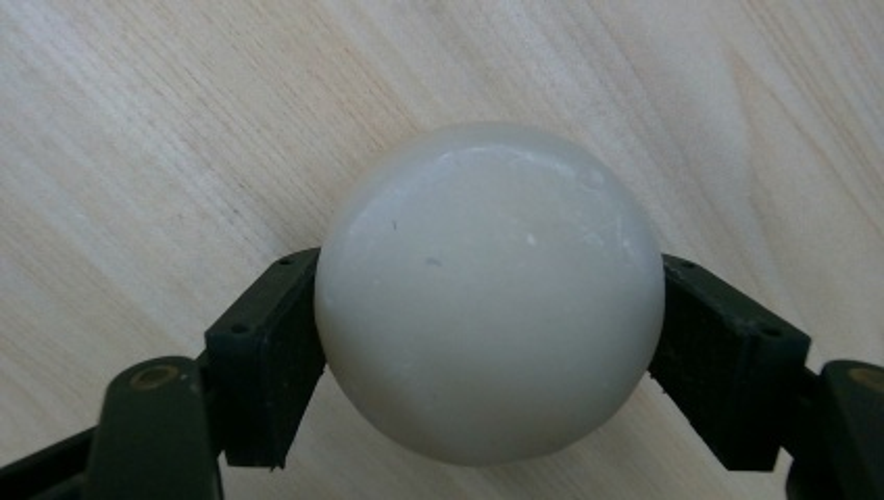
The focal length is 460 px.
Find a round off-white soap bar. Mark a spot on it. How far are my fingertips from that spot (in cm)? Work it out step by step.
Where the fingertips would meet: at (477, 276), depth ≈ 11.2 cm
Round off-white soap bar: at (488, 276), depth ≈ 7.3 cm
Ahead = object depth - fingertip depth = 7.3 - 11.2 = -3.9 cm
Right of the fingertips ≈ -0.1 cm
Down from the fingertips ≈ -0.2 cm
Distance = √(ahead² + right² + down²) = √((-3.9)² + (-0.1)² + (-0.2)²) = 3.9 cm
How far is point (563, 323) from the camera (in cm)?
7.4
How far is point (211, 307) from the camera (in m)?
0.12
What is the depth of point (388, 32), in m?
0.11
